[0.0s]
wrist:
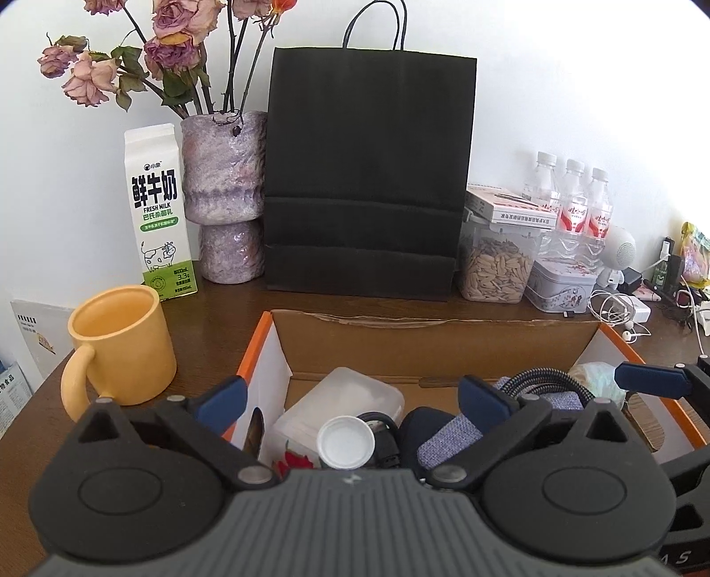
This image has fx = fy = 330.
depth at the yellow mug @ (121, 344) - 21.4 cm
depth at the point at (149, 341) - 23.9 cm
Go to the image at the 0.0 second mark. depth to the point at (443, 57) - 30.9 cm
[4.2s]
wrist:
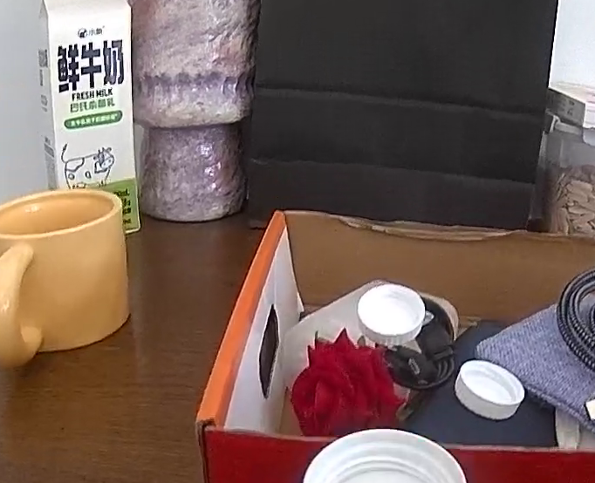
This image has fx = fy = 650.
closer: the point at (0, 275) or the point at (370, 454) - The point at (370, 454)
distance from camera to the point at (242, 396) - 24.3 cm
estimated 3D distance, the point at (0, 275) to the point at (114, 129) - 24.9 cm
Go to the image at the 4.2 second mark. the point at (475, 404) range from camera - 25.8 cm
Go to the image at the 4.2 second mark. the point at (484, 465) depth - 18.8 cm
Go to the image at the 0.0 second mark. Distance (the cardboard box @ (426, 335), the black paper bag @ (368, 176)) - 21.7 cm
